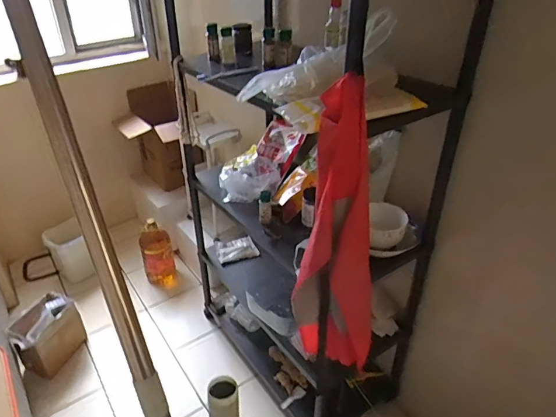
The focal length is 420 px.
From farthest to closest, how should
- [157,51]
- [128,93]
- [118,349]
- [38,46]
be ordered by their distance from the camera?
[128,93]
[157,51]
[118,349]
[38,46]

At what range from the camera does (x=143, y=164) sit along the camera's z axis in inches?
91.67

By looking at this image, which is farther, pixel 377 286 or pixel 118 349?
pixel 118 349

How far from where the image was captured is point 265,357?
5.467 ft

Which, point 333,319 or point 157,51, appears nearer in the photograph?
point 333,319

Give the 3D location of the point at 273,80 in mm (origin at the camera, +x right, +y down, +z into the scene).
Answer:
(-12, -280, 934)

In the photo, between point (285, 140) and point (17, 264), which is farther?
point (17, 264)

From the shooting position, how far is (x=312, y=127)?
80.3cm

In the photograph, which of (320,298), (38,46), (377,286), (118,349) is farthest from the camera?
(118,349)

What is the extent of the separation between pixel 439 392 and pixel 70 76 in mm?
2269

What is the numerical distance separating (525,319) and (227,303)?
43.24 inches

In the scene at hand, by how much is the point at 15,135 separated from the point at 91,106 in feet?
1.416

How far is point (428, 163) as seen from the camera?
1.148 m

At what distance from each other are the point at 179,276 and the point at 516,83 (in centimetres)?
177.5

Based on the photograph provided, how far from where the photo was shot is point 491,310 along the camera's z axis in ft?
4.639

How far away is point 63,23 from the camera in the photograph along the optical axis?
2098 mm

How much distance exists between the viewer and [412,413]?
5.313ft

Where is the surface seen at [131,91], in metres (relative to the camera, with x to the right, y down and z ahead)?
(-0.789, -0.628, 2.220)

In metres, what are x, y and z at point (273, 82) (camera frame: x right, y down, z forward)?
(-0.011, -0.277, 0.934)

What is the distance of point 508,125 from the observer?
92.9 cm

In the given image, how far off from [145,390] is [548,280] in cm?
123.4

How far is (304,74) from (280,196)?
501 mm

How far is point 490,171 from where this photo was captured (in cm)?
111.9
